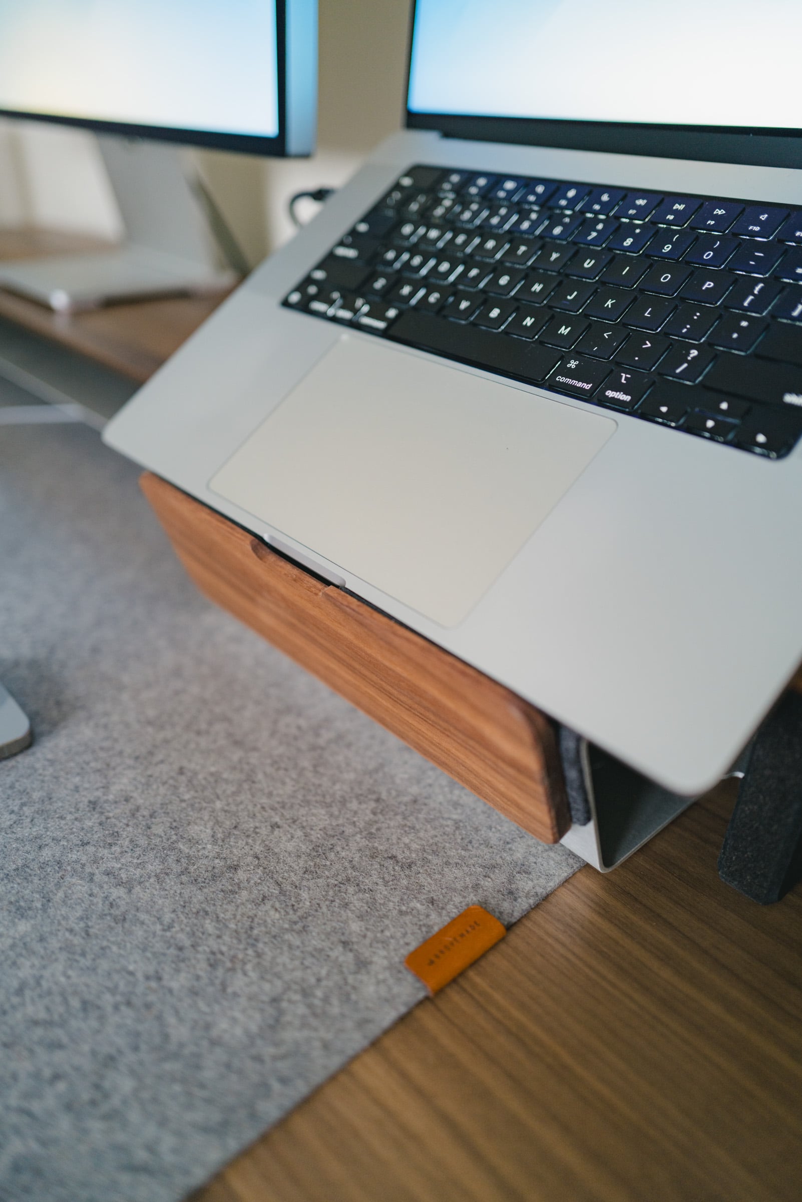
Q: Depth reading at the spot at pixel (468,188)? Roughly is fine. Spell it out.
A: Forty-two centimetres.
Q: Distance of the large trackpad located at (412,472) relative to the orange leather pull tab located at (455,947)? Roughly is fine. Spell it out.
A: Seventeen centimetres.
Q: Depth estimate for the walnut wood laptop stand located at (378,664), please. Roughly is fine. Spell it out.
A: Thirty-three centimetres.
Q: Compute the depth of the spot at pixel (375,969) in camera coordinates. Roughly is fine. Spell it out.
A: Thirty-two centimetres.
Q: How far off is the orange leather pull tab located at (455,947) from whoever took this picture? Roughly is fine. Spell it out.
A: Thirty-two centimetres.
